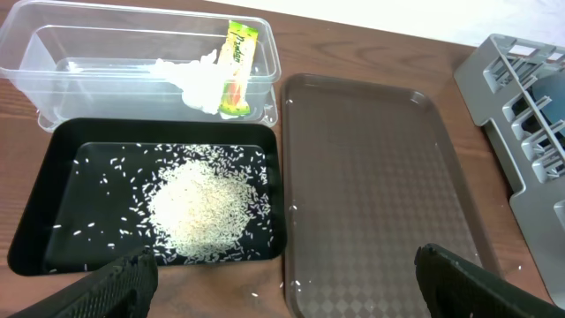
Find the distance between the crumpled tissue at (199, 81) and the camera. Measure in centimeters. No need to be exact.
Depth: 36 centimeters.
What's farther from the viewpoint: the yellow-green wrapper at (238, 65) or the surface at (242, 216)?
The yellow-green wrapper at (238, 65).
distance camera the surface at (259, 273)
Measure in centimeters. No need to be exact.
About 34 centimeters from the camera.
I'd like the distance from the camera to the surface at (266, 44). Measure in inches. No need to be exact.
17 inches or so.
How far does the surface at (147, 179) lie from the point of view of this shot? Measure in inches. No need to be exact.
It's 15 inches away.
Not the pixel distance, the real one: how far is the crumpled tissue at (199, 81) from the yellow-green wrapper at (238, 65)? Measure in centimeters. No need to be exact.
Estimated: 9 centimeters.
